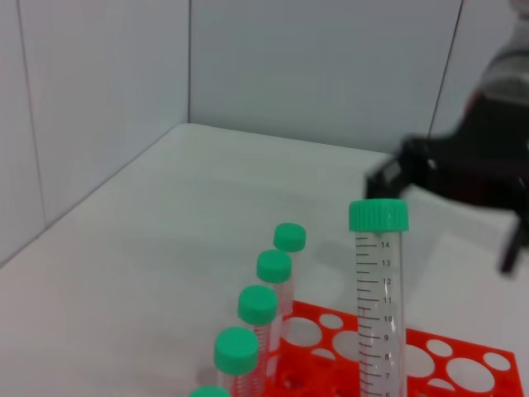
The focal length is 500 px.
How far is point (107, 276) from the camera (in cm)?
44.5
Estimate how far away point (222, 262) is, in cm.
48.0
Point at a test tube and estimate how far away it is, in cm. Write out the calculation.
Location: (235, 343)
Endpoints: (215, 361), (257, 361)
Apparent size = 257 − 215 = 42 px
Physical size ≈ 1.9 cm
Distance = focal length × physical size / apparent size = 500 × 1.9 / 42 = 22.6 cm
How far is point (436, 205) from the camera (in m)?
0.63
